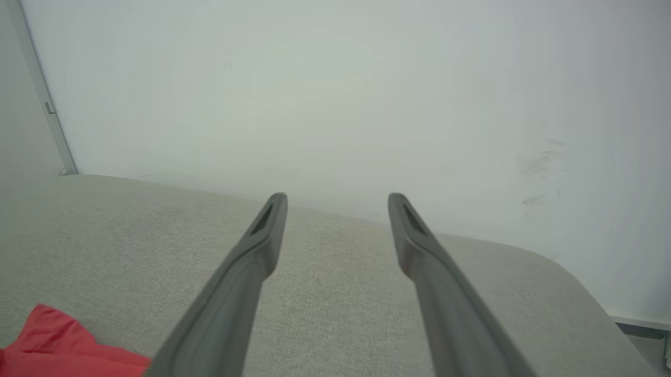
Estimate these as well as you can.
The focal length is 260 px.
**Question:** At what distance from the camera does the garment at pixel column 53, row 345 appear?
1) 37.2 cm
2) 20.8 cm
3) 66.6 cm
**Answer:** 2)

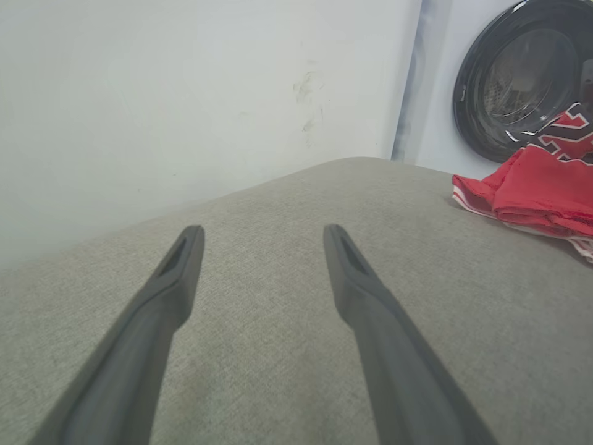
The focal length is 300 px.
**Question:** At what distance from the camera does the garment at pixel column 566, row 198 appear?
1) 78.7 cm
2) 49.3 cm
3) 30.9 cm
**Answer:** 3)

